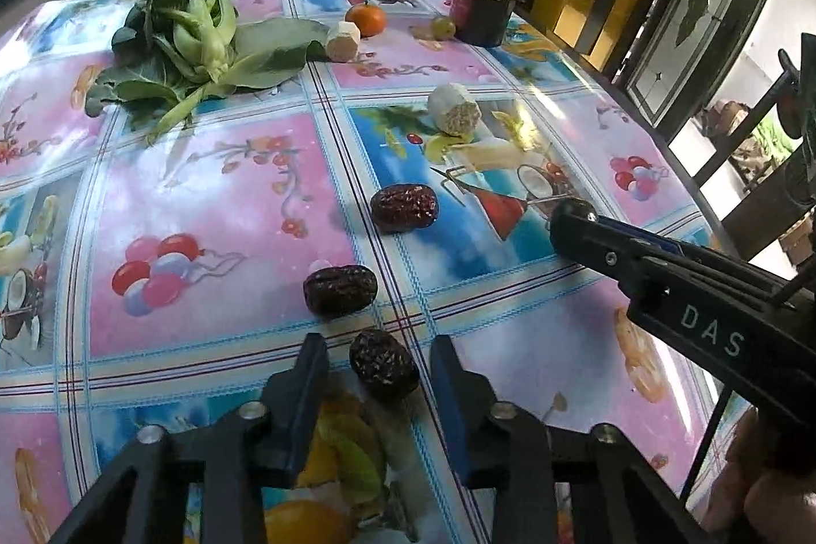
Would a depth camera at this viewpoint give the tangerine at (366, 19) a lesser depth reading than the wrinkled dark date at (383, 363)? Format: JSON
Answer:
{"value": "no"}
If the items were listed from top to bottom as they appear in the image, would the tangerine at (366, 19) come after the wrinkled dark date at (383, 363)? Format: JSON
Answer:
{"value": "no"}
